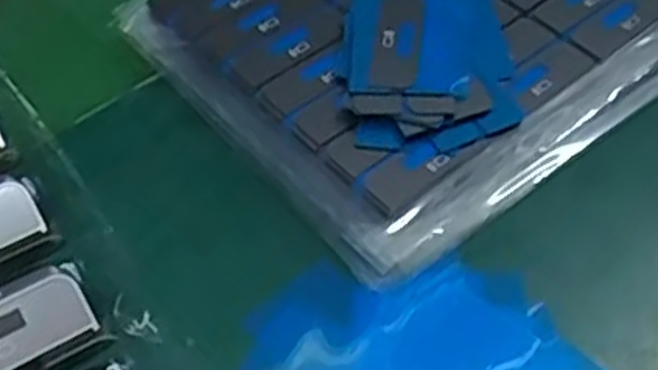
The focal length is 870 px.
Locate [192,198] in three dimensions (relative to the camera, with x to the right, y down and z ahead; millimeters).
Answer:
(-66, 6, 424)

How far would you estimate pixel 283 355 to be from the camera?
37.2 cm

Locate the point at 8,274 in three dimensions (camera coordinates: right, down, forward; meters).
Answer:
(-0.139, 0.039, 0.387)

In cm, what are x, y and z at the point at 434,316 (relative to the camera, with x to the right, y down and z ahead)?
(4.6, 5.7, 37.6)

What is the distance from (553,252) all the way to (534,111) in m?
0.077

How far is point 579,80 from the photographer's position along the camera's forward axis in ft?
1.456

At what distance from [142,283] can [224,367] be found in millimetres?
58

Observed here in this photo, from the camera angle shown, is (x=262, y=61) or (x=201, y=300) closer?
(x=201, y=300)

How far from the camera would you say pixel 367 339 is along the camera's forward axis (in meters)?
0.373

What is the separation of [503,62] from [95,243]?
22.1cm

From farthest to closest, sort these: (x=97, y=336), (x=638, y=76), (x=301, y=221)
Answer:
(x=638, y=76) > (x=301, y=221) > (x=97, y=336)

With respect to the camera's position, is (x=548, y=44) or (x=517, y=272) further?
(x=548, y=44)

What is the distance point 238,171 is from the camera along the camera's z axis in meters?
0.427

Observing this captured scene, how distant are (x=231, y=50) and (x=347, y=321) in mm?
169

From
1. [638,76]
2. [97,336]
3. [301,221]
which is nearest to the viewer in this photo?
[97,336]

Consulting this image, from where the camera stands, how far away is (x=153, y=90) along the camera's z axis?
1.556 feet

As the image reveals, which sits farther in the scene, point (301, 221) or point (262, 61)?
point (262, 61)

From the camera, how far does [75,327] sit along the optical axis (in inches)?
14.28

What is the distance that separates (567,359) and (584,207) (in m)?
0.079

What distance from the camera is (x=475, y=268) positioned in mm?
387

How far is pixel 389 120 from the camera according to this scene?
1.381 ft

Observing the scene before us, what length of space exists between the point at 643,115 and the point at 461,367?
17.8 centimetres

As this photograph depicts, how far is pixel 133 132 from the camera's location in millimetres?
456
